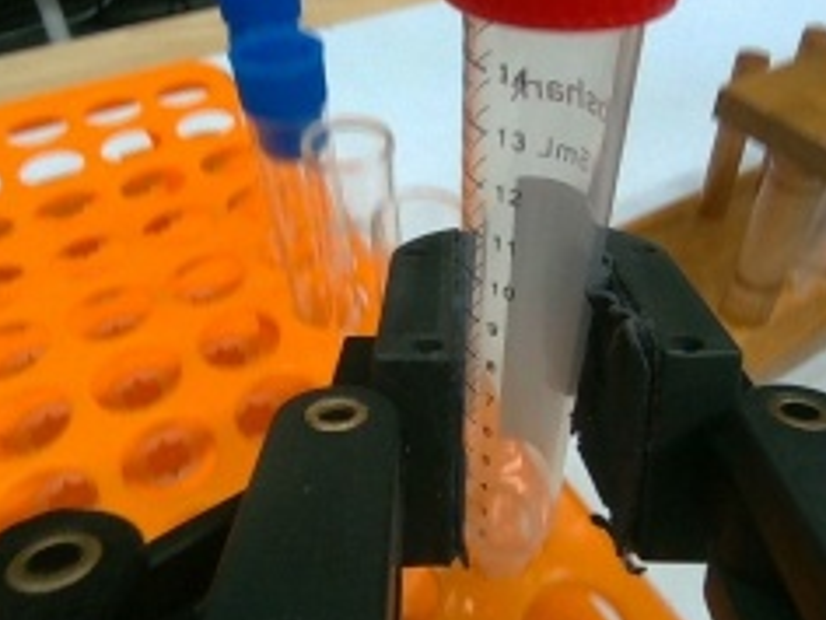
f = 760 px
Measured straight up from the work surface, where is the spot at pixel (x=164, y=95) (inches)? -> 1.8 inches
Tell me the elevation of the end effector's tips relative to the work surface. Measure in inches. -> 3.7 inches
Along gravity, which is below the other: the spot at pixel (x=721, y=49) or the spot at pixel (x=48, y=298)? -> The spot at pixel (x=721, y=49)
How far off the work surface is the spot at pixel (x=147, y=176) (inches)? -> 1.8 inches
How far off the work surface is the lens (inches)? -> 6.9 inches
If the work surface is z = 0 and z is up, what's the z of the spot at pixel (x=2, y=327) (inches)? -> 1.9 inches
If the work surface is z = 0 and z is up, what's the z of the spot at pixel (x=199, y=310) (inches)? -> 1.9 inches
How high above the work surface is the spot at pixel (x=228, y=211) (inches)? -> 1.9 inches
